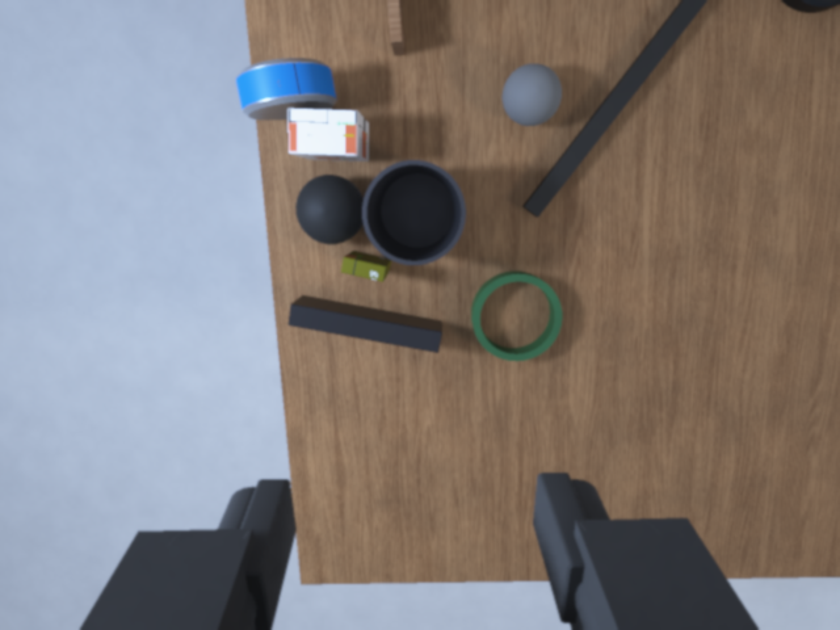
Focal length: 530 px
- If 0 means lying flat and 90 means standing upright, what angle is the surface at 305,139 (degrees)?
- About 0°
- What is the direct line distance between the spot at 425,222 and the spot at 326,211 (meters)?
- About 0.109 metres
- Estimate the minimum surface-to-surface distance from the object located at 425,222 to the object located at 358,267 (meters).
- About 0.014 metres
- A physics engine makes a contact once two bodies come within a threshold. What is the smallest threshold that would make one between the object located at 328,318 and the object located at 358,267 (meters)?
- About 0.040 metres
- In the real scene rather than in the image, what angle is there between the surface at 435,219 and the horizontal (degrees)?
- About 0°
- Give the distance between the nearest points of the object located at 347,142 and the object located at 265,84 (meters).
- About 0.004 metres
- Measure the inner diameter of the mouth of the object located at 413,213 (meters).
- About 0.079 metres
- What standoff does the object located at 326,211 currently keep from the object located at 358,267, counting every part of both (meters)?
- About 0.012 metres
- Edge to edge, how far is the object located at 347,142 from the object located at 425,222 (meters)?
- About 0.026 metres
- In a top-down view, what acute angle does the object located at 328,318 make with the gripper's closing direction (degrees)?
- About 11°
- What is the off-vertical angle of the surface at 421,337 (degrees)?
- About 90°
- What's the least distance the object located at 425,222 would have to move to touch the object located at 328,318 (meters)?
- About 0.066 metres
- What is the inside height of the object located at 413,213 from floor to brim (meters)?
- About 0.097 metres
